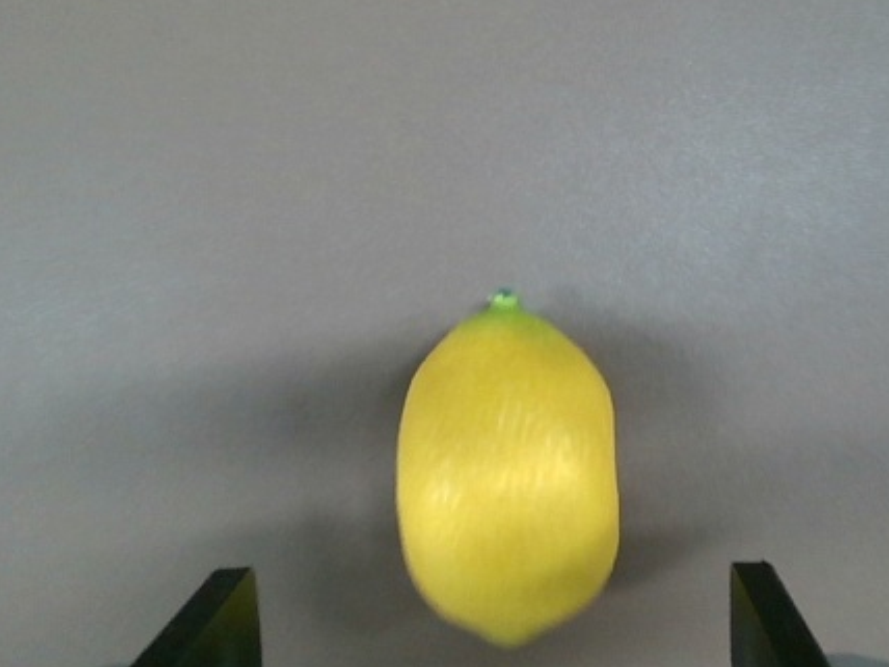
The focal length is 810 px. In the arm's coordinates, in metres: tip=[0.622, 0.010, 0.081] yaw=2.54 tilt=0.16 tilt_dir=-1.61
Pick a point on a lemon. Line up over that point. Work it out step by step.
Lemon: at (505, 468)
Where the gripper would land: (515, 530)
Gap right in the picture ≈ -0.002 m
Gap up in the picture ≈ 0.014 m
Picture right, in the arm's axes = (cos(yaw), sin(yaw)) = (cos(2.54), sin(2.54)) = (-0.824, 0.566)
Picture up, in the arm's axes = (-sin(yaw), cos(yaw)) = (-0.566, -0.824)
Move = gap right · picture right + gap up · picture up = -0.002 · (-0.824, 0.566) + 0.014 · (-0.566, -0.824) = (-0.006, -0.013) m
Goal = tip + move = (0.622, 0.010) + (-0.006, -0.013) = (0.616, -0.003) m
Length of the move = √((-0.006)² + (-0.013)²) = 0.014 m
Lined up to begin with (within 0.02 m)? 0.014 < 0.02, so yes
